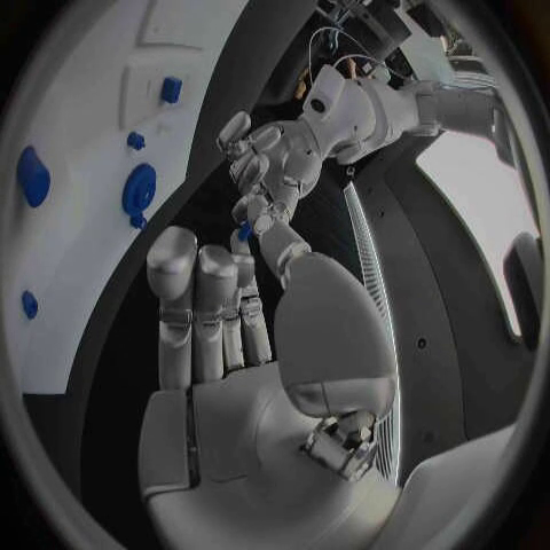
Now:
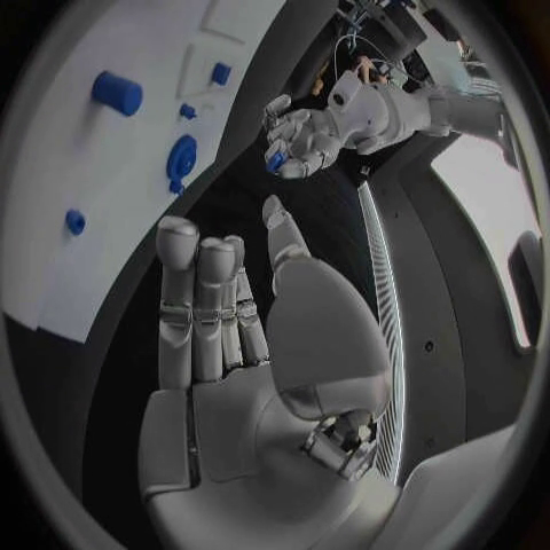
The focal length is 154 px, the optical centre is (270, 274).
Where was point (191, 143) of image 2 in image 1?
[149, 172]
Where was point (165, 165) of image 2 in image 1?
[120, 202]
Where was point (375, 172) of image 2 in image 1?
[360, 172]
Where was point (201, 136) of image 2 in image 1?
[159, 162]
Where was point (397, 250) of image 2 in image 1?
[385, 249]
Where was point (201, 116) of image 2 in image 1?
[154, 141]
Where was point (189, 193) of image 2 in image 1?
[159, 218]
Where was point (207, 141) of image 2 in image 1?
[169, 164]
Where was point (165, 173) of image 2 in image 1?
[122, 210]
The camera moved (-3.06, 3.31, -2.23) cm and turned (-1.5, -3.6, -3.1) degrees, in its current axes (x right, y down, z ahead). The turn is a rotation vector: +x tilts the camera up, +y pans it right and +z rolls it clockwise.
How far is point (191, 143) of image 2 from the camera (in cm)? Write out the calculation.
Same point in image 1: (149, 172)
Lens distortion: too large to triangulate
Estimated depth ≈ 17.4 cm
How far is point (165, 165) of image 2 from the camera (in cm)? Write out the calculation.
Same point in image 1: (120, 202)
Lens distortion: too large to triangulate
Estimated depth ≈ 16.2 cm
